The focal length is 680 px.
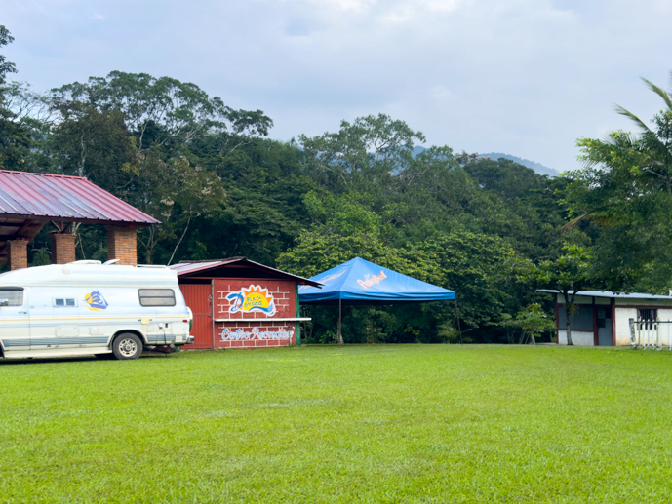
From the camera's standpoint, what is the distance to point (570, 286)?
81.3ft

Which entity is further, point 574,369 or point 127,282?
point 127,282

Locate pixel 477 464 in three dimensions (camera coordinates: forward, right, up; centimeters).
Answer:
(456, 97, -146)

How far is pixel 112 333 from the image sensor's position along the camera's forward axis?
1483 centimetres

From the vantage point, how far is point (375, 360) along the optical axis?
1384cm

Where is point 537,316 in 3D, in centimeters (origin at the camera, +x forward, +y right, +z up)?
(2764, 838, -268)

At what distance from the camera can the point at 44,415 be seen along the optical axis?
6.68 m

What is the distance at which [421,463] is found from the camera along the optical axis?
4.60m

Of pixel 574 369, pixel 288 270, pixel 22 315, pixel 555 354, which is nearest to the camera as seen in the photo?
pixel 574 369

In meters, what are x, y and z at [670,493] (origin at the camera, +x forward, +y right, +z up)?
(3.88, 1.98, -1.43)

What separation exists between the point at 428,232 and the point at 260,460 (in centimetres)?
3244

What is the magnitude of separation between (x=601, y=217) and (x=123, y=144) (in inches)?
936

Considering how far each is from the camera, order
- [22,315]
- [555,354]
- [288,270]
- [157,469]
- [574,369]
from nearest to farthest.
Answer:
[157,469], [574,369], [22,315], [555,354], [288,270]

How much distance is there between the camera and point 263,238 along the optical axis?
37.2 metres

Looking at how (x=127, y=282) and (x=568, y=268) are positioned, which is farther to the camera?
(x=568, y=268)

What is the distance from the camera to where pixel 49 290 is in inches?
557

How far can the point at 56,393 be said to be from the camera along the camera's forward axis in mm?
8405

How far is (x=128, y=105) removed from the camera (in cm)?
4253

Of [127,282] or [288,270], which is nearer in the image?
[127,282]

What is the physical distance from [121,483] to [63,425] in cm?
224

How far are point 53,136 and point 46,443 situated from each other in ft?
106

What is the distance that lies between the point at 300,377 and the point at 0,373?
16.7 ft

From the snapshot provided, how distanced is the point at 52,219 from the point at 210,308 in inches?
182
